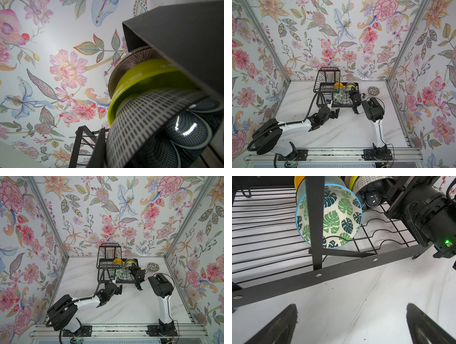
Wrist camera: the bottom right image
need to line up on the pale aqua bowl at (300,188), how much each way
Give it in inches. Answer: 3.7 left and 3.2 up
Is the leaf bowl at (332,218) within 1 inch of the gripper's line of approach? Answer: No.
